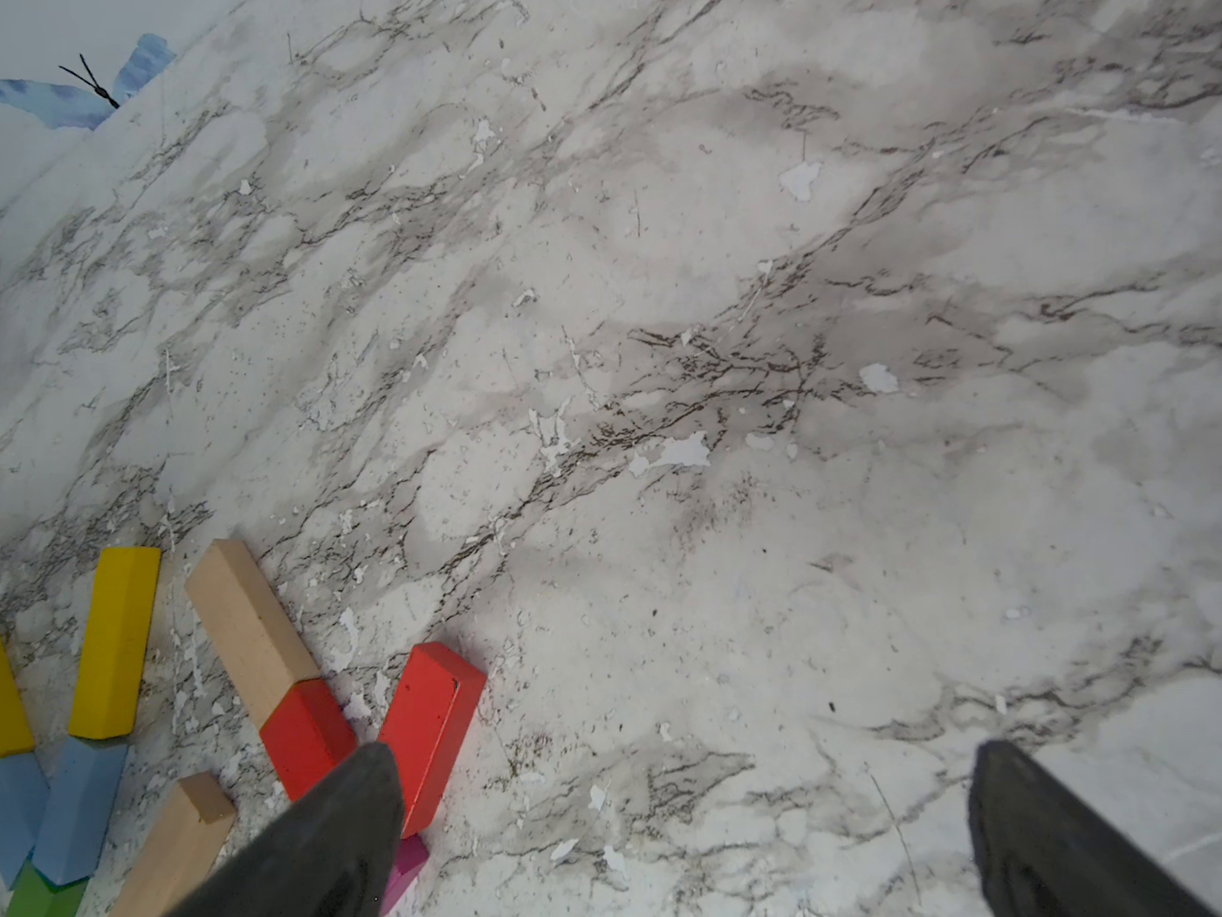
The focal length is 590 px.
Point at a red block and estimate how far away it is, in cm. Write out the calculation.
Pixel: (441, 685)
Edges: (383, 725), (457, 753)
Apparent size = sqrt((457 - 383)^2 + (753 - 725)^2) = 79 px
True size: about 3.1 cm
Depth = focal length * true size / apparent size = 590 * 3.1 / 79 = 23.2 cm
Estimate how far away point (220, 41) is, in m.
0.40
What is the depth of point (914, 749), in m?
0.18
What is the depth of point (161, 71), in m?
0.45
